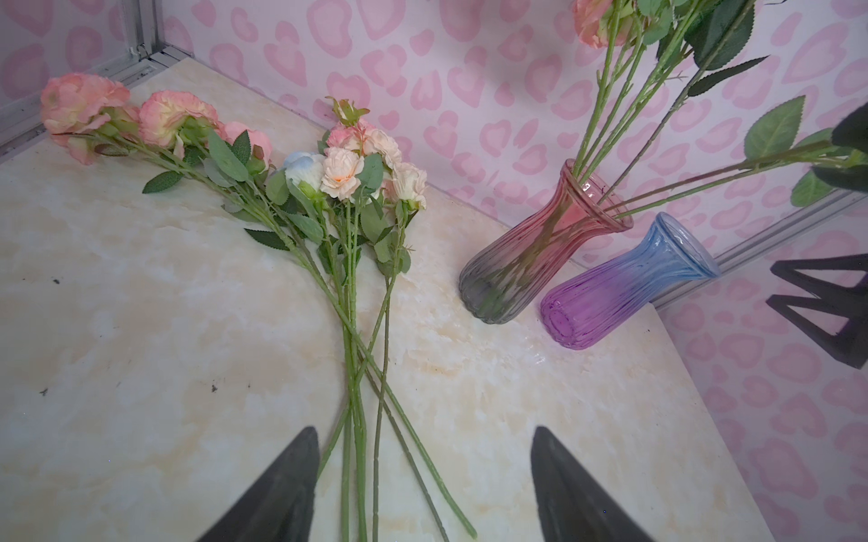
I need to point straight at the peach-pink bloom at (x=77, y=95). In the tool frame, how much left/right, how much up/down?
left by 0.302 m, then up by 0.098 m
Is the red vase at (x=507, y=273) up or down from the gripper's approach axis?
down
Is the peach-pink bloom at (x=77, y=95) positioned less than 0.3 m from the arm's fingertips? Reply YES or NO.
NO
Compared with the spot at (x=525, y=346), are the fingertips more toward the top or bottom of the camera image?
bottom
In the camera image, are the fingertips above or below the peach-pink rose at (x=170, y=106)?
below
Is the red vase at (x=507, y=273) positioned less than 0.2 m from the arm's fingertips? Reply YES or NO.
NO
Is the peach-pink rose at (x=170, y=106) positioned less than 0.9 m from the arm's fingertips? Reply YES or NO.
YES
